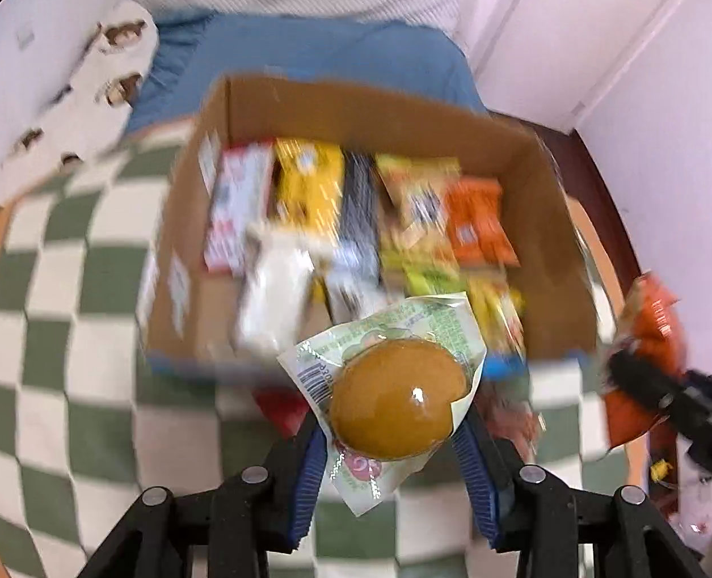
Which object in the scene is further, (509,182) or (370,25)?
(370,25)

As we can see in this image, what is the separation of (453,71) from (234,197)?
117.7cm

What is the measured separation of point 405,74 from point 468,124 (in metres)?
0.942

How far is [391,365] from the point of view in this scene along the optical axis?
0.096 m

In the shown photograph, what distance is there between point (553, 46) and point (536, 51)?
4.19 inches

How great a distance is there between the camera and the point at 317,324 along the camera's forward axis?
30.3 centimetres

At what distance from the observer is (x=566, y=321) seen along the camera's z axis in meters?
0.285

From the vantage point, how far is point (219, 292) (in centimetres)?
29.6

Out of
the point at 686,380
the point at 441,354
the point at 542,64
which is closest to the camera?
the point at 441,354

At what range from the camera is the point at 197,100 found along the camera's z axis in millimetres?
886

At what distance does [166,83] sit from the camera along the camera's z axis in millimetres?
900

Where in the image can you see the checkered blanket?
(69, 294)

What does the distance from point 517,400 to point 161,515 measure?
0.354 meters

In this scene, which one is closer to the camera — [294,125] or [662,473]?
[294,125]

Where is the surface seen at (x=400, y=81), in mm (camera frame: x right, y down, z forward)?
(134, -709, 1026)

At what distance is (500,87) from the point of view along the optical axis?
66.13 inches

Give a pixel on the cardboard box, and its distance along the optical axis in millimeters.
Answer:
[364, 107], 302 millimeters

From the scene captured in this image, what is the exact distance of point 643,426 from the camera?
0.384 feet

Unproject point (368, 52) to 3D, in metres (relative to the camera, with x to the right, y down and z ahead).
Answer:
(0.022, -0.890, 1.084)
